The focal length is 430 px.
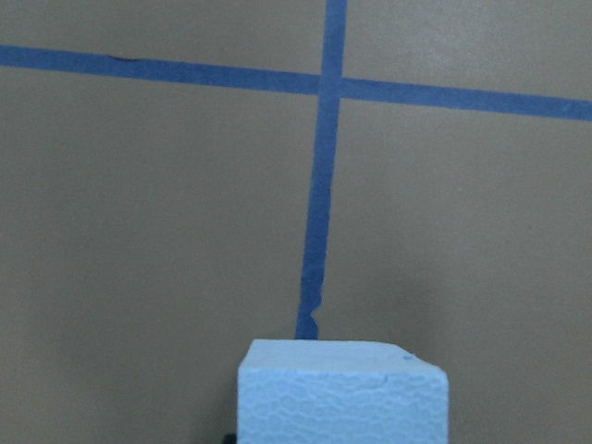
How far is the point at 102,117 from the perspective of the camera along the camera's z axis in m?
0.193

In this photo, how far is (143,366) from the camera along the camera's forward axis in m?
0.181

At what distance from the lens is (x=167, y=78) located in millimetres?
196

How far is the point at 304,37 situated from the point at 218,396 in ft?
0.541

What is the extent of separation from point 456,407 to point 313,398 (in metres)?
0.093

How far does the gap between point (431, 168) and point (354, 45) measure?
6.8cm

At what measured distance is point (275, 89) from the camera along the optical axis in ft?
0.643

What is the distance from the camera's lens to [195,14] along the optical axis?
7.85 inches

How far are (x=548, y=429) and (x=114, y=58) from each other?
0.252 metres

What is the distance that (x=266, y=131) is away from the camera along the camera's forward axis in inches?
7.62

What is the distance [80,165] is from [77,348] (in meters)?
0.080

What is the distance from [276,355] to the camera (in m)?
0.140

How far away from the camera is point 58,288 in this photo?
0.184 metres

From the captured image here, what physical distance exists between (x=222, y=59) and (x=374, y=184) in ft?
0.297

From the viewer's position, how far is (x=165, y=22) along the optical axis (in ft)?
0.652

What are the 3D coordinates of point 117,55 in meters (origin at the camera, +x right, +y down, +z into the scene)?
(-0.083, -0.076, 0.197)

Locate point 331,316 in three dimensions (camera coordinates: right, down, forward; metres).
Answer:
(0.015, 0.042, 0.185)

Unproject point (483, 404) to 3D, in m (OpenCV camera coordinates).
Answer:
(0.080, 0.079, 0.181)
